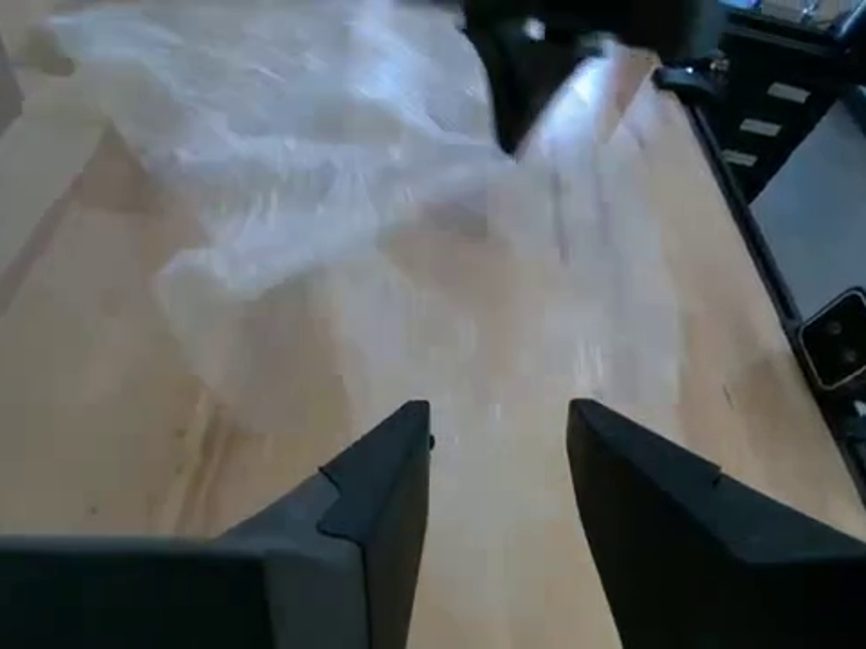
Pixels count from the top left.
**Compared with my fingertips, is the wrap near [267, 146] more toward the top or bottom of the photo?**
top

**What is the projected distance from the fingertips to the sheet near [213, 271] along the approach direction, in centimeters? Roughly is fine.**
18

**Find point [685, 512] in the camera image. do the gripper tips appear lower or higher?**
higher

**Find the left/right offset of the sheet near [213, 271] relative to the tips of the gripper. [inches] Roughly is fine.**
5 to the left

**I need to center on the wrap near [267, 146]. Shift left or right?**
left

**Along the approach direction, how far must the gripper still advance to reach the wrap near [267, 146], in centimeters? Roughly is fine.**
27

